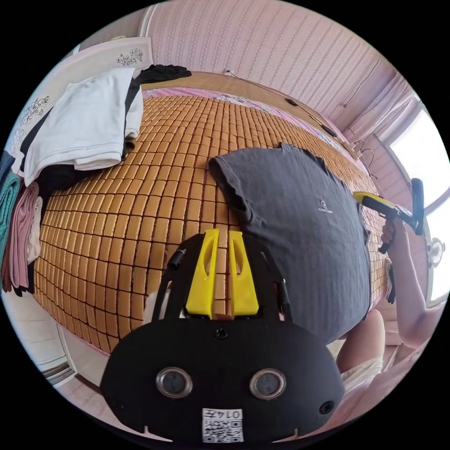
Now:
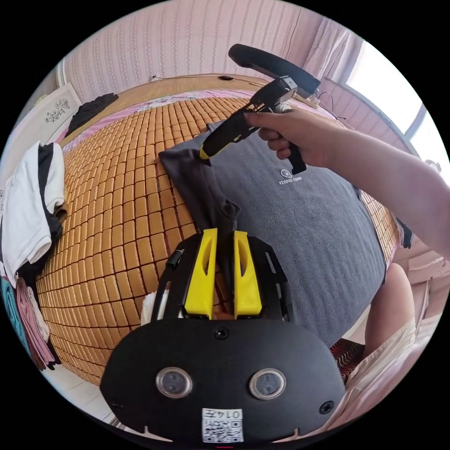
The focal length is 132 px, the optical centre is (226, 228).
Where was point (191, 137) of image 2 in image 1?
[265, 146]
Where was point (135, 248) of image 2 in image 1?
[213, 208]
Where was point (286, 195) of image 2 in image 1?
[321, 219]
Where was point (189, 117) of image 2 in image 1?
[264, 128]
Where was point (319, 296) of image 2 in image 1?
[324, 296]
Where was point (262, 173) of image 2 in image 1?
[310, 197]
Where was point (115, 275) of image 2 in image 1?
[184, 222]
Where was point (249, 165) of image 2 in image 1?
[303, 188]
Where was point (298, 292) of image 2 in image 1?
[313, 286]
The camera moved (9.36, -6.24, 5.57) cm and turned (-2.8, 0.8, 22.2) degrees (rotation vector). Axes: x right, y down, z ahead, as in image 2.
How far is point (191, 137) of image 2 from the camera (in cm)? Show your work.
In image 1: (265, 146)
Lens distortion: too large to triangulate
Depth ≈ 26.6 cm
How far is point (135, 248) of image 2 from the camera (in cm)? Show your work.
In image 1: (213, 208)
Lens distortion: too large to triangulate
Depth ≈ 16.3 cm
